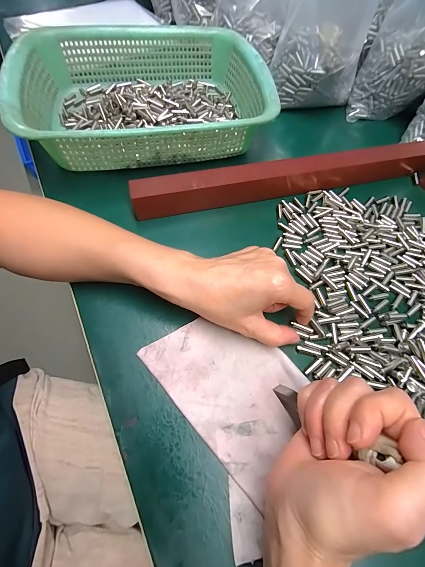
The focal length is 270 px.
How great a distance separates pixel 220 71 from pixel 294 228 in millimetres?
301

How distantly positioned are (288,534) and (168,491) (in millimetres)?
92

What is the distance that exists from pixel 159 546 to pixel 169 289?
163 mm

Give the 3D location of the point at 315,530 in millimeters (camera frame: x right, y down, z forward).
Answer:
(47, 111, 136)

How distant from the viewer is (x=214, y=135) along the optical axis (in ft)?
0.98

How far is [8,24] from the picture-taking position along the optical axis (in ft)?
1.41

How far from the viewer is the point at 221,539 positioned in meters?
0.20

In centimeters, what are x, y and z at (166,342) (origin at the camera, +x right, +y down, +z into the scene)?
(-3.9, 4.9, 24.8)

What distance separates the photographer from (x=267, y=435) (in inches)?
8.70

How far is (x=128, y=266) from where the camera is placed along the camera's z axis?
225mm

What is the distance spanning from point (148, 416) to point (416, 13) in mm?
558

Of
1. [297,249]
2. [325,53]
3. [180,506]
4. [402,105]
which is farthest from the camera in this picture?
[402,105]

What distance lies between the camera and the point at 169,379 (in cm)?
23.5

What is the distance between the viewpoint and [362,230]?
302 mm

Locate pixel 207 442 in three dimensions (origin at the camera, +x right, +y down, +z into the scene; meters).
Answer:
(-0.003, 0.115, 0.218)

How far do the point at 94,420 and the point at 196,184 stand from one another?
1.026ft

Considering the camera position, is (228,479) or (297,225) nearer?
(228,479)

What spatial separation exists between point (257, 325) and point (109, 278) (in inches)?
5.27

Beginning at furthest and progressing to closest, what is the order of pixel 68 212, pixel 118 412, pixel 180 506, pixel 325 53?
pixel 325 53 → pixel 68 212 → pixel 118 412 → pixel 180 506

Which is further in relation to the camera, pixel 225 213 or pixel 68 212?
pixel 225 213

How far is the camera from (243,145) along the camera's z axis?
0.34 m

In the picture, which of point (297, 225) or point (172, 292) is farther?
point (297, 225)

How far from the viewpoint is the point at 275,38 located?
38.4cm
